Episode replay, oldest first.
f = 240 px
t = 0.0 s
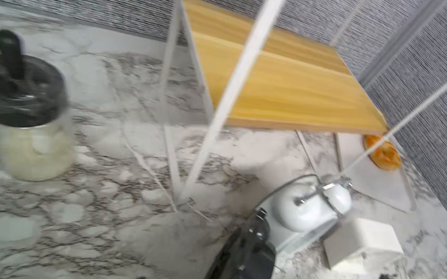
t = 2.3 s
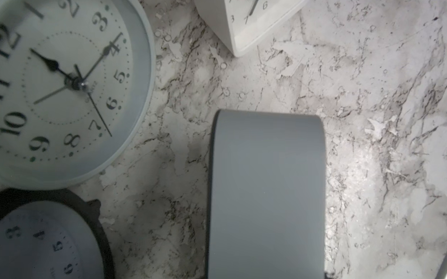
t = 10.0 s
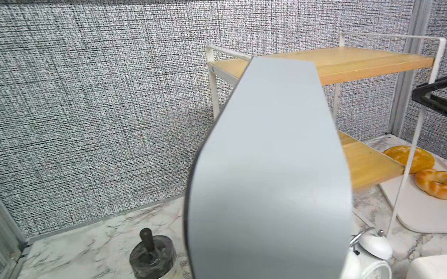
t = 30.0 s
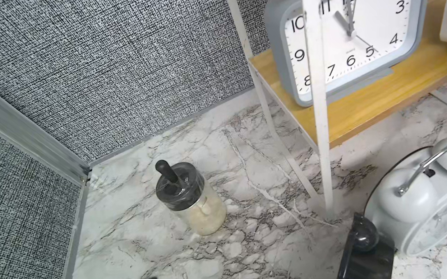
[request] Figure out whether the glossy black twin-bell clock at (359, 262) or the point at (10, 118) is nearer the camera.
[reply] The glossy black twin-bell clock at (359, 262)
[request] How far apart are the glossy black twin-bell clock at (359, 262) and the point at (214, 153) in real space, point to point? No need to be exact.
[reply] About 34 centimetres
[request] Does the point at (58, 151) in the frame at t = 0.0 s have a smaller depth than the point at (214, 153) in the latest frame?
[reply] Yes
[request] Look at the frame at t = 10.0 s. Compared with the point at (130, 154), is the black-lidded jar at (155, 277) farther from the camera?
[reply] No
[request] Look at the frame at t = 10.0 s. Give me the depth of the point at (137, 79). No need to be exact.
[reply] About 60 centimetres
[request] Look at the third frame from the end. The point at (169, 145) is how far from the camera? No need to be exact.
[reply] About 19 centimetres
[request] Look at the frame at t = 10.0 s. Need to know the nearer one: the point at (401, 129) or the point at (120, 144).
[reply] The point at (120, 144)
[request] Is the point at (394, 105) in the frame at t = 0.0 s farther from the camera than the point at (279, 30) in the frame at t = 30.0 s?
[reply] Yes
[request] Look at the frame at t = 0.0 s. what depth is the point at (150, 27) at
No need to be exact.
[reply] About 54 centimetres
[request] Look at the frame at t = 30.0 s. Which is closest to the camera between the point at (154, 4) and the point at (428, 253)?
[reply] The point at (428, 253)
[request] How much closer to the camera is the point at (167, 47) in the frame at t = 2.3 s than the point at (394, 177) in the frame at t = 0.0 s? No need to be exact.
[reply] 35 centimetres
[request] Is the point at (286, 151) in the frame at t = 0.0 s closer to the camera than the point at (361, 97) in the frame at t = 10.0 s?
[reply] Yes
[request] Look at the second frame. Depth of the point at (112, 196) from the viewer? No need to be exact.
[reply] About 18 centimetres
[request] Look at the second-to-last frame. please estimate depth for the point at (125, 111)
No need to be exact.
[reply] About 61 centimetres
